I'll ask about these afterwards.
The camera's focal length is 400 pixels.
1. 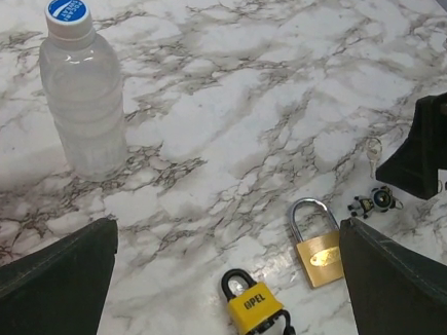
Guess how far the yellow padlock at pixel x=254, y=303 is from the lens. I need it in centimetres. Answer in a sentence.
It's about 38.5 cm away.
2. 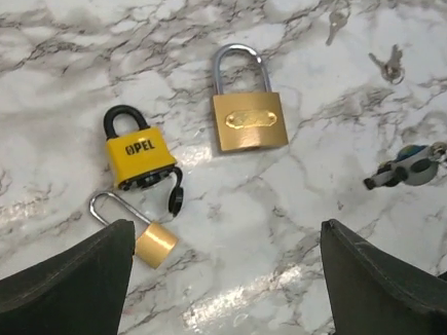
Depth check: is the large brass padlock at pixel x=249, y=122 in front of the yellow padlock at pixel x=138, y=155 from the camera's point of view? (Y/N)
N.
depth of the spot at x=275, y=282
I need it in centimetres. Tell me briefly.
Roughly 35.5 cm.
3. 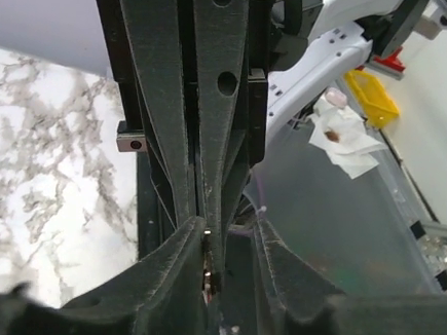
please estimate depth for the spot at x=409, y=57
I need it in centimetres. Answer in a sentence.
The depth is 275.9 cm.
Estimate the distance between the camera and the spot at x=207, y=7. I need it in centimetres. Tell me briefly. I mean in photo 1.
Roughly 61.4 cm.
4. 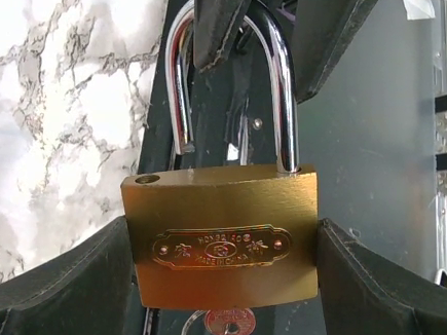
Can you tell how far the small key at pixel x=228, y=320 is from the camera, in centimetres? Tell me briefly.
Estimated at 16.3 cm.
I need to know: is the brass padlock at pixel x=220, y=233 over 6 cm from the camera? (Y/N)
Y.
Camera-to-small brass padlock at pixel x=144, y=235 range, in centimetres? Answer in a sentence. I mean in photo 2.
Its depth is about 31.2 cm.
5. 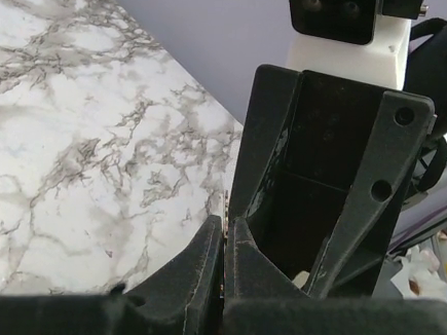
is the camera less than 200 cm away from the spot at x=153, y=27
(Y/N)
Y.
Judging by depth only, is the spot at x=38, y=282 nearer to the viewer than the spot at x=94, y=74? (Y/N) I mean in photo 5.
Y.
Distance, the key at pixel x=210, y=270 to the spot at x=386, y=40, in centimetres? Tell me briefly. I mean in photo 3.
About 42.6 cm apart.
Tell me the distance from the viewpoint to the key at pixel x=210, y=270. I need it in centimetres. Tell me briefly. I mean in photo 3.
Roughly 15.1 cm.
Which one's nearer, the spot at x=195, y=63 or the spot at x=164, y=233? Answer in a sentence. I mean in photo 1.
It's the spot at x=164, y=233.
